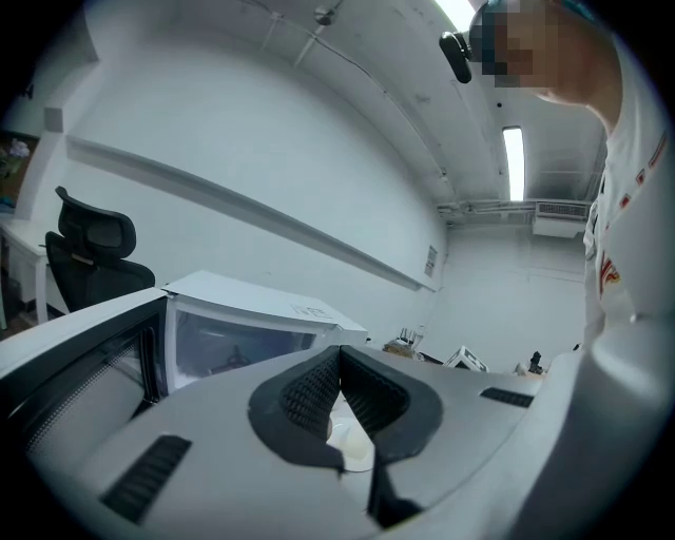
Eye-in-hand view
Operator: Quick one: depth of the spot at pixel 391,213? No need to be exact. Reply in plain English.
Robot: Depth: 1.9 m.
Operator: Depth to the spot at pixel 381,162, please. No need to be exact. Reply in plain English.
Robot: Roughly 1.7 m.
Operator: Give me the range from the camera to the spot at pixel 436,273. No need to be exact. Reply in plain English.
Robot: Around 2.9 m.
Operator: How far back from the spot at pixel 216,236 is the spot at pixel 314,216 along the optical axis? No need to be exact. Reply in plain English.
Robot: 0.3 m behind.
